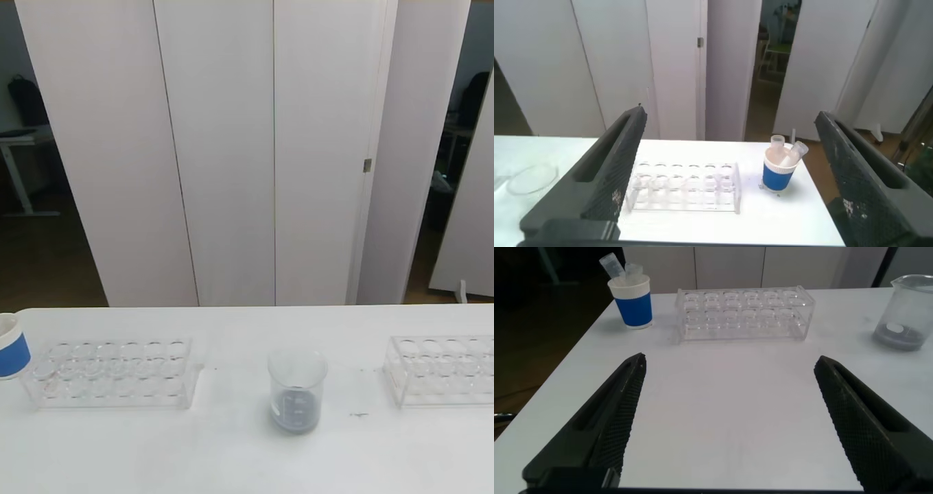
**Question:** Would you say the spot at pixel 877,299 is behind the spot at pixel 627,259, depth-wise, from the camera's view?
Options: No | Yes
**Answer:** No

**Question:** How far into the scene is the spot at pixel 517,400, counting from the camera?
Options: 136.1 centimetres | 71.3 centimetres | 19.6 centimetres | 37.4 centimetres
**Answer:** 136.1 centimetres

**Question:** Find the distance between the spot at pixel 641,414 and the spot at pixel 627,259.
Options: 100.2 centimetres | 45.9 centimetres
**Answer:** 100.2 centimetres

